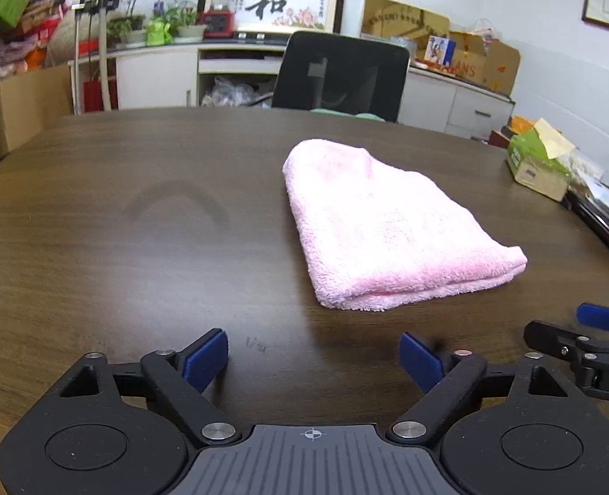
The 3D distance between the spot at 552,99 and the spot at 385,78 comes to 96 centimetres.
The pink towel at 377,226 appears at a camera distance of 20 centimetres.
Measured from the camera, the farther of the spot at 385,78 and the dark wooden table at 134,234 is the spot at 385,78.
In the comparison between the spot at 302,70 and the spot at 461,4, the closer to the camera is the spot at 302,70.
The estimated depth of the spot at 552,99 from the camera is 109 centimetres.
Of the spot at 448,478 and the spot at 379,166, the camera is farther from the spot at 379,166.
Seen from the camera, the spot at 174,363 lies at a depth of 11 centimetres.
